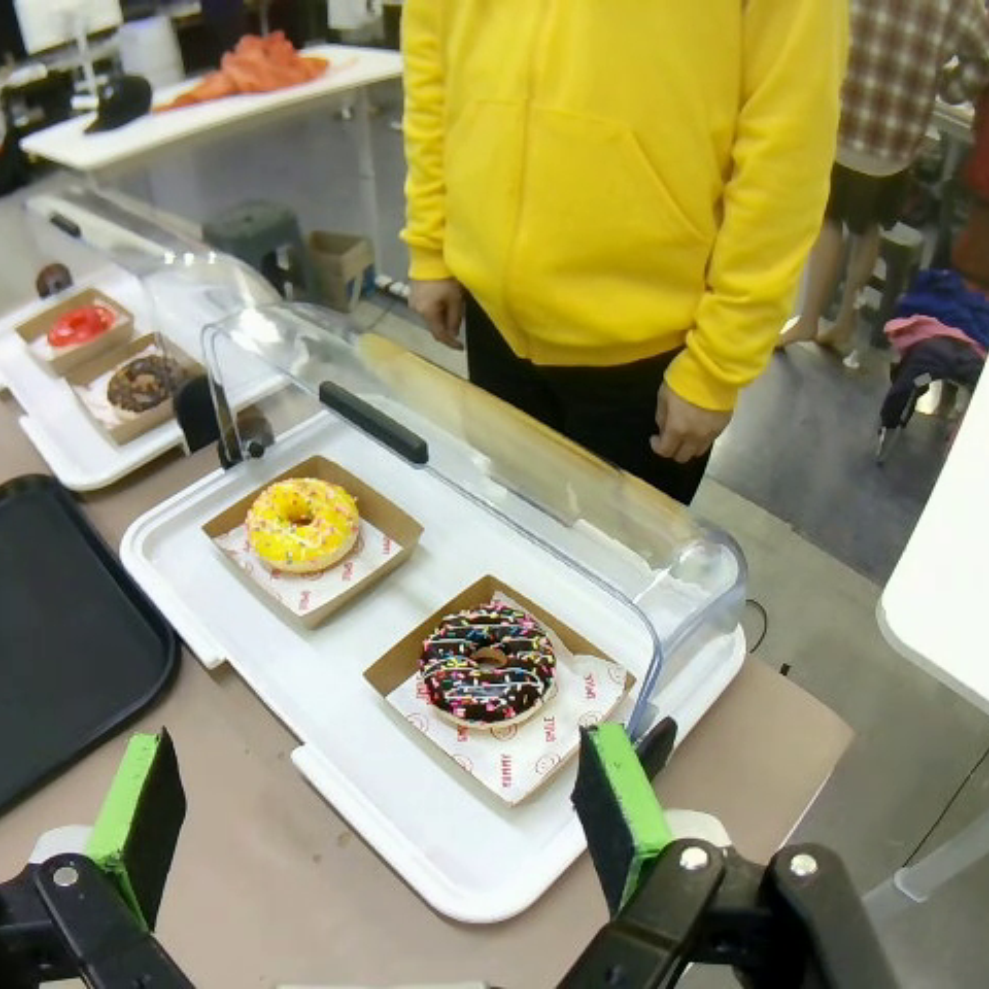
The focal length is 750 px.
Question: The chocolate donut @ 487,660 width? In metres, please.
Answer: 0.090 m

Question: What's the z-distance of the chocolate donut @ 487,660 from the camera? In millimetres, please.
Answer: 493 mm, roughly.

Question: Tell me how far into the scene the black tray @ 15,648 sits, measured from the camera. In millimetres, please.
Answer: The depth is 565 mm.

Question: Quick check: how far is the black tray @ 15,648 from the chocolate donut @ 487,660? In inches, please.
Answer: I get 15.7 in.

